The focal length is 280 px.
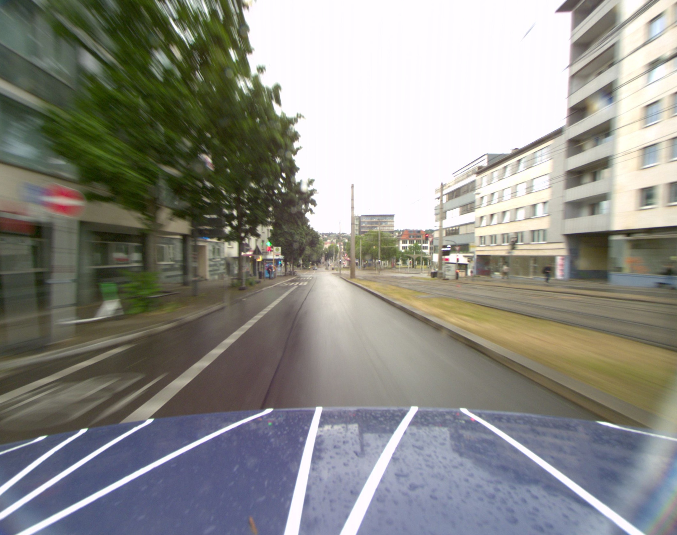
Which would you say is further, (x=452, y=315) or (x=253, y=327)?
(x=452, y=315)

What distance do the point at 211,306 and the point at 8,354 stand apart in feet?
20.9

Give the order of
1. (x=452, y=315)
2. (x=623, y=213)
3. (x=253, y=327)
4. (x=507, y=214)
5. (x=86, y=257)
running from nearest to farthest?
(x=253, y=327), (x=452, y=315), (x=86, y=257), (x=623, y=213), (x=507, y=214)

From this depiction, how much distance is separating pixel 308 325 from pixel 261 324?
4.98ft

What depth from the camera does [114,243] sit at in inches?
544

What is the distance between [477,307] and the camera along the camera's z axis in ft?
33.4

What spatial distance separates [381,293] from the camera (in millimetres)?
14280

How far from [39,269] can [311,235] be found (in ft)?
138

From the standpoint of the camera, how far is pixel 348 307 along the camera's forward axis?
10.6 metres

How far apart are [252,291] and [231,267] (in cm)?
1615

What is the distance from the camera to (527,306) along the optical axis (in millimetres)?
10406

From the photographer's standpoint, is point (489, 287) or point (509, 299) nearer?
point (509, 299)

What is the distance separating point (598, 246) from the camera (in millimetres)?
27221

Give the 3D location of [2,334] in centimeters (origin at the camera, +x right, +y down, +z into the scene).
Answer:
(-816, 163, 626)

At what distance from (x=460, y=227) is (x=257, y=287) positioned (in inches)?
1535

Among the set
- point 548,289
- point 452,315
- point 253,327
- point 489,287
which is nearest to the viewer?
point 253,327

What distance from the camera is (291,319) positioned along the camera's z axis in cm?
864

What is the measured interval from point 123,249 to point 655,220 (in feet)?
108

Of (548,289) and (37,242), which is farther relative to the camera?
(548,289)

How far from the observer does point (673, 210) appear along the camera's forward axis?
19.0 metres

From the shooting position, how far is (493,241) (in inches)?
1539

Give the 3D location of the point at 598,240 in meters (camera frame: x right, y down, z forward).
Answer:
(23.29, -2.42, 27.20)

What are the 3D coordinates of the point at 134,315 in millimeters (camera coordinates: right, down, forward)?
(-6199, 1444, 8092)
